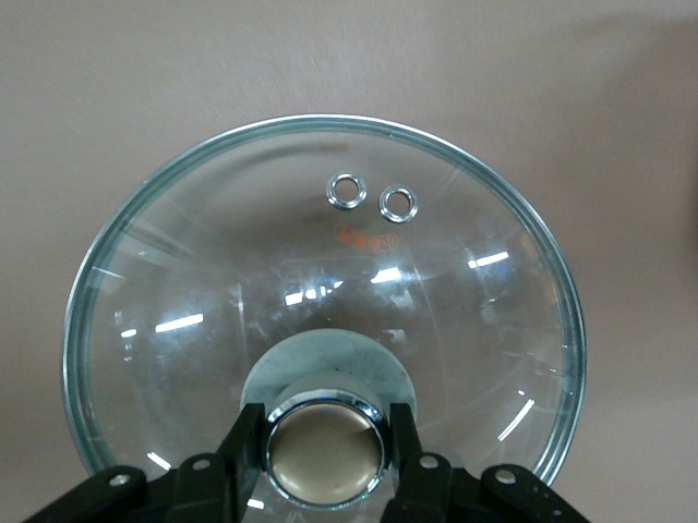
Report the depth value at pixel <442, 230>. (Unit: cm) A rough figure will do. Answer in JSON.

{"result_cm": 23}

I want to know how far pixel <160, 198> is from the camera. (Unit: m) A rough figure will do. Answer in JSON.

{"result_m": 0.21}

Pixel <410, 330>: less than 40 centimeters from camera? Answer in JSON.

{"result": true}

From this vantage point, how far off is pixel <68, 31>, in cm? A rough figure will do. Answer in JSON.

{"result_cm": 21}

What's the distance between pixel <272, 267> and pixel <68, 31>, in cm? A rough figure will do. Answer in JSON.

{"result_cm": 15}

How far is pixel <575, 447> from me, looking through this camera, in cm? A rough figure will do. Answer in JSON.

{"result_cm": 31}

